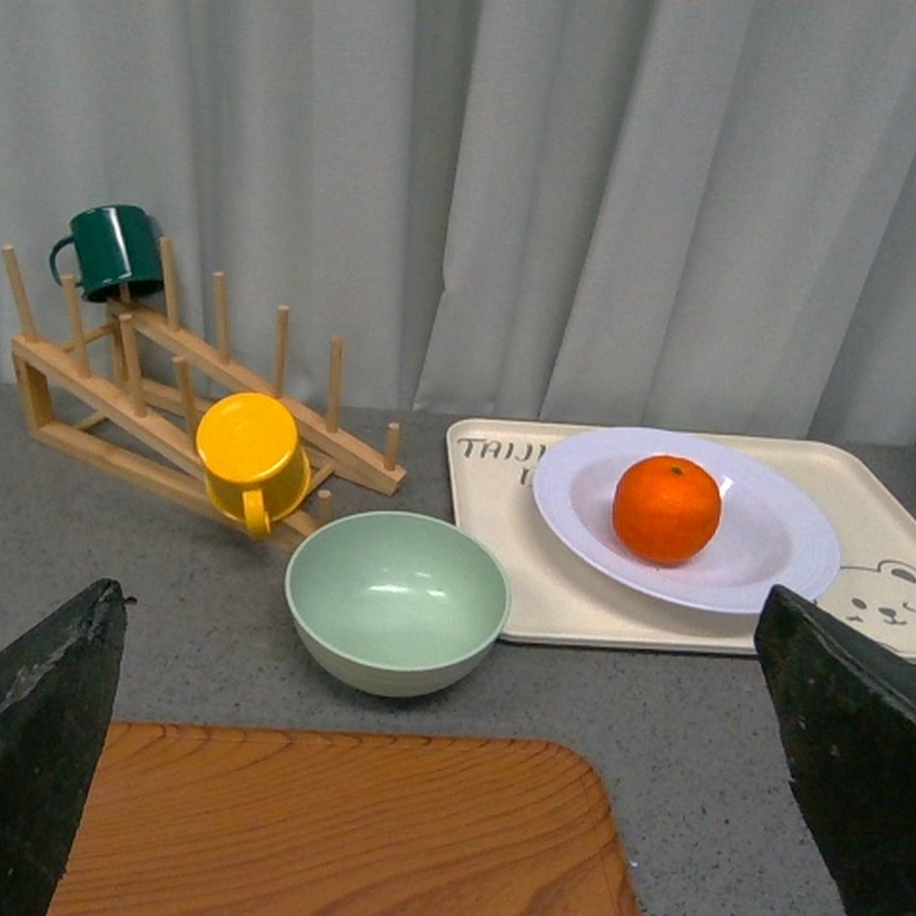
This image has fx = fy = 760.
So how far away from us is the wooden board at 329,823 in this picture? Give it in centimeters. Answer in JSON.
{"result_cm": 37.6}
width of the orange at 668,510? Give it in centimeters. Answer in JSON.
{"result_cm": 7.3}
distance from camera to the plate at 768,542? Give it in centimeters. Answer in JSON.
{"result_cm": 60.1}
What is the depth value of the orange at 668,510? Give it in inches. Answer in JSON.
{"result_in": 20.8}
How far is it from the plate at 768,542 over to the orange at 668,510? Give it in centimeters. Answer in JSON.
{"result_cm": 13.3}
